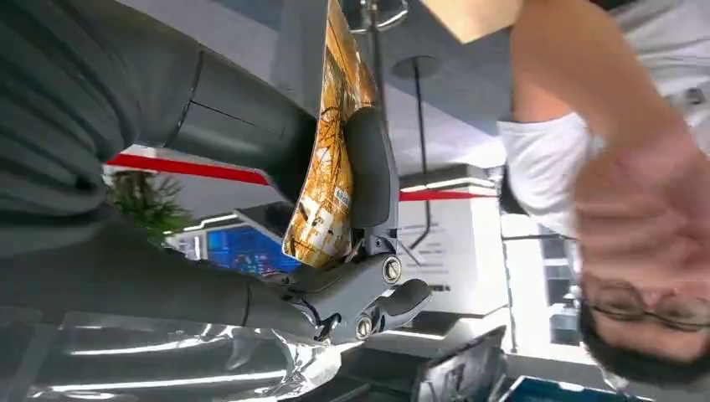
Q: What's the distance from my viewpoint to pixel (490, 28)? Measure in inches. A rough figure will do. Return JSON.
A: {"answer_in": 20}
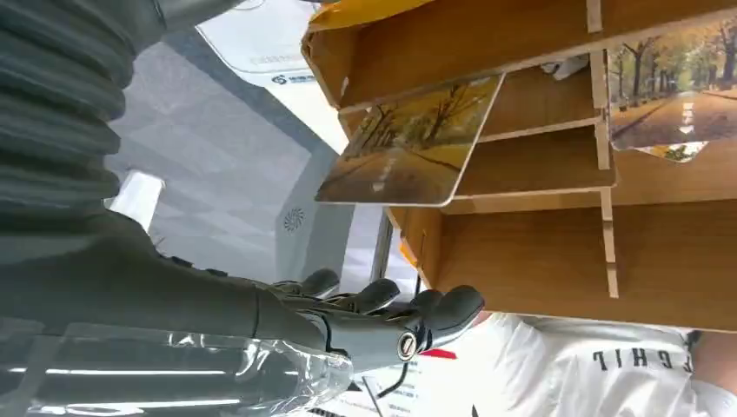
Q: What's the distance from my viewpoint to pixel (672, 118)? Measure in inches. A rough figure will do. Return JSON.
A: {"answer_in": 6}
